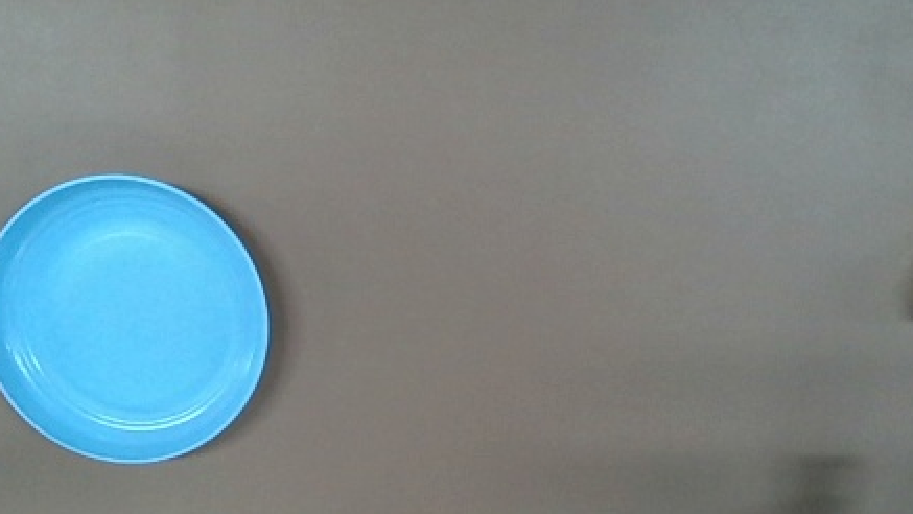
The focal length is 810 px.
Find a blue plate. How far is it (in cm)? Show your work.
Position in the image: (120, 293)
Opposite edges: (18, 213), (228, 423)
Size in the image = √((228 - 18)² + (423 - 213)²) = 297 px
Actual size ≈ 19.7 cm
Distance from the camera = focal length · actual size / size in the image = 810 · 19.7 / 297 = 53.7 cm
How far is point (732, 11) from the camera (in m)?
0.521
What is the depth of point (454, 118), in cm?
53.7
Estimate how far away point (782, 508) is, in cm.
58.7
